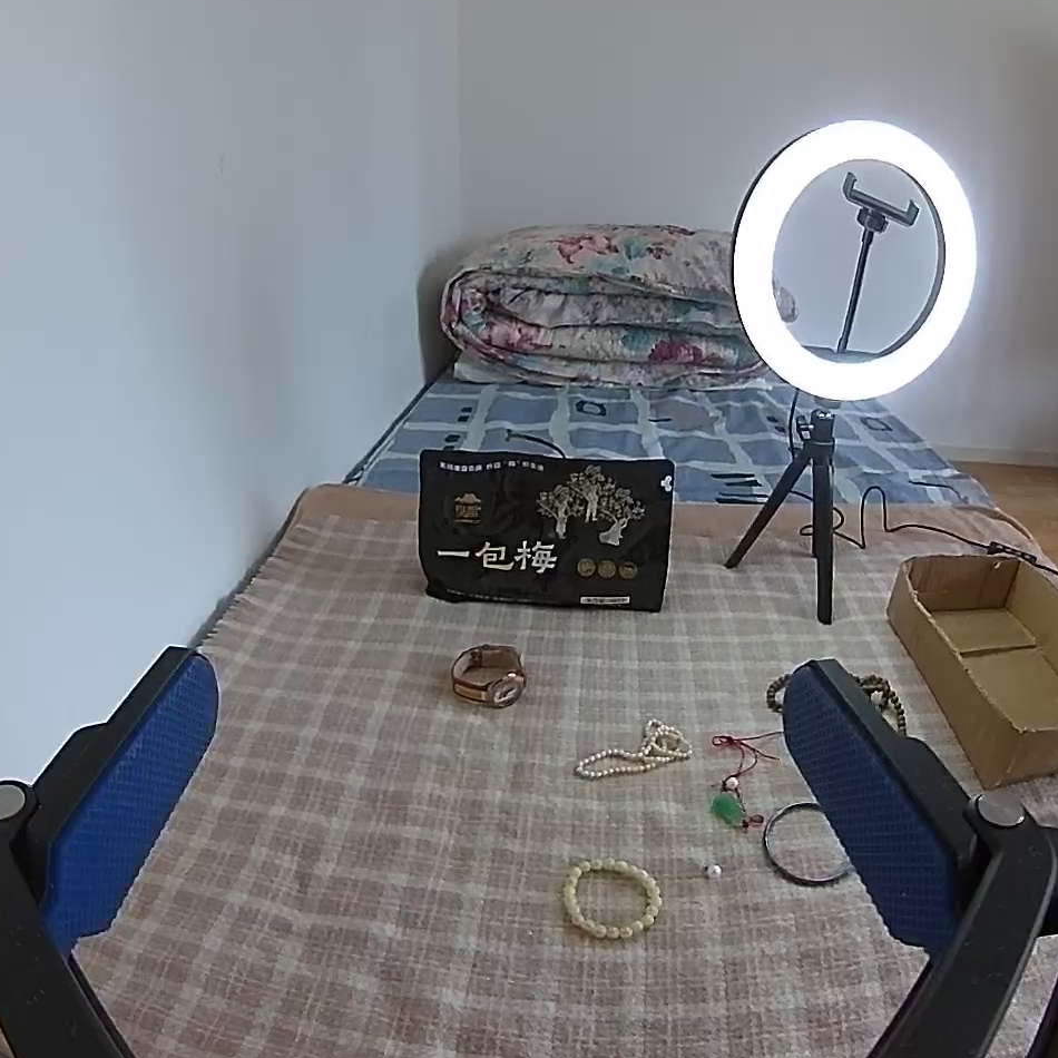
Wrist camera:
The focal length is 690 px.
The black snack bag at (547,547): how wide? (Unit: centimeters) 14.5 centimeters or so.
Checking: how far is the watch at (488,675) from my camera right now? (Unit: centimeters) I'd estimate 55.5 centimeters.
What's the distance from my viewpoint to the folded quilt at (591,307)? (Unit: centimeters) Estimated at 138.3 centimeters.
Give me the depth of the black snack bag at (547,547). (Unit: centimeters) It's roughly 64.0 centimeters from the lens.
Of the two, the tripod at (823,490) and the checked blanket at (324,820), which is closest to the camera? Should be the checked blanket.
